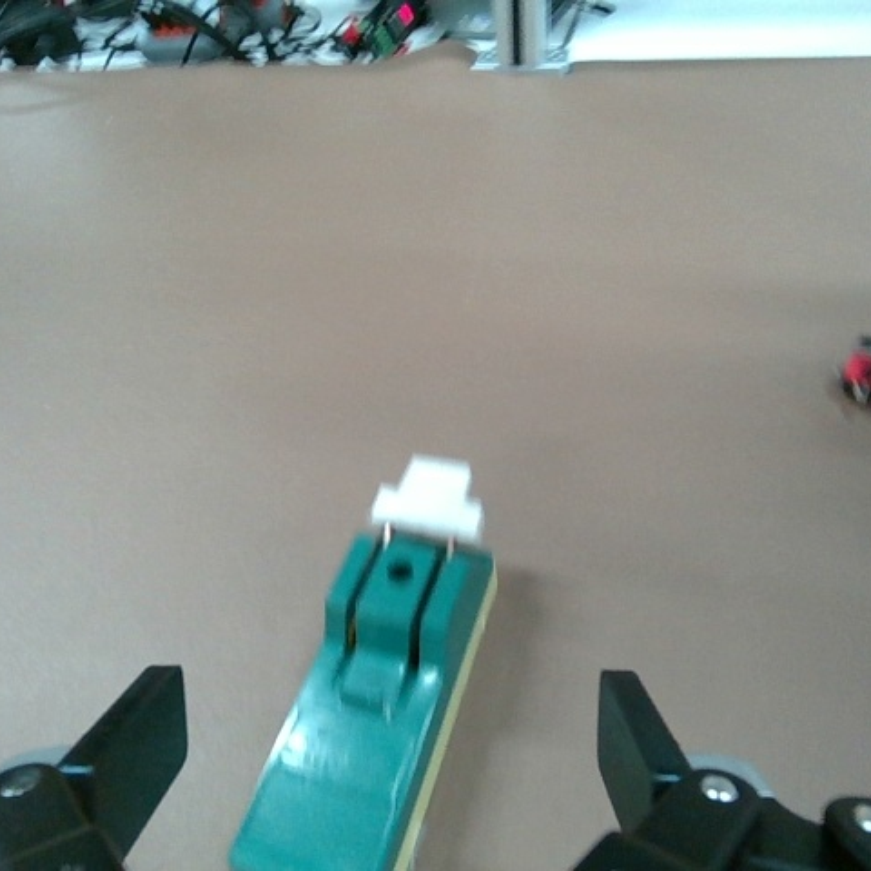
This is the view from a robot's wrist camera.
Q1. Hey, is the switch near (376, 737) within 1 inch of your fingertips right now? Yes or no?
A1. no

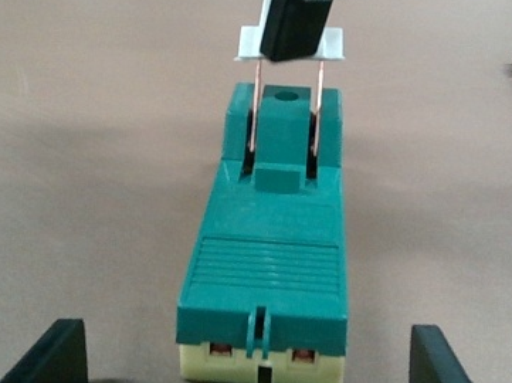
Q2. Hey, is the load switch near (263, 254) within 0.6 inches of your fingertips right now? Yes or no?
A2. no

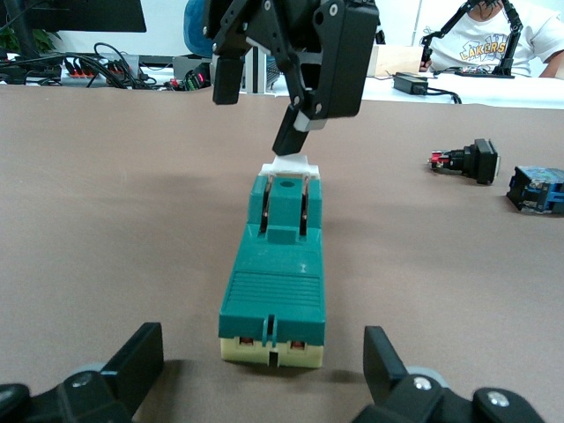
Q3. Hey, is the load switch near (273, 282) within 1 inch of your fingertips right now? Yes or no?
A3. no

